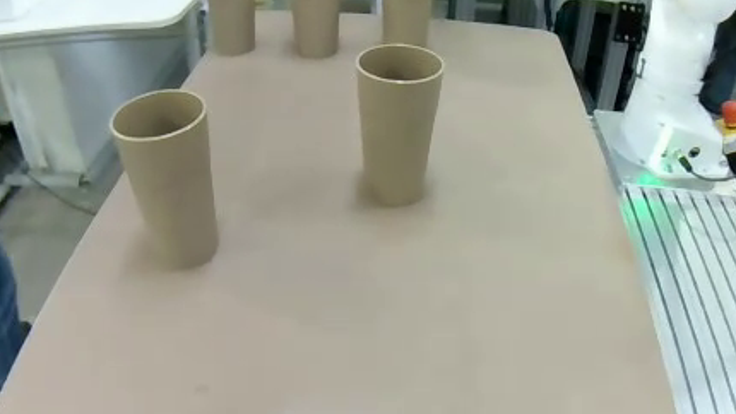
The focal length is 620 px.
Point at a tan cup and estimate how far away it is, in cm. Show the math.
Location: (165, 189)
Edges: (130, 183), (211, 175)
Size in the image = √((211 - 130)² + (183 - 175)²) = 81 px
Actual size ≈ 7.5 cm
Distance = focal length × actual size / size in the image = 620 × 7.5 / 81 = 57.4 cm
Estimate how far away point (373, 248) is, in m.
0.63
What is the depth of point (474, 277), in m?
0.61
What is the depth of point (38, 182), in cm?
220.8
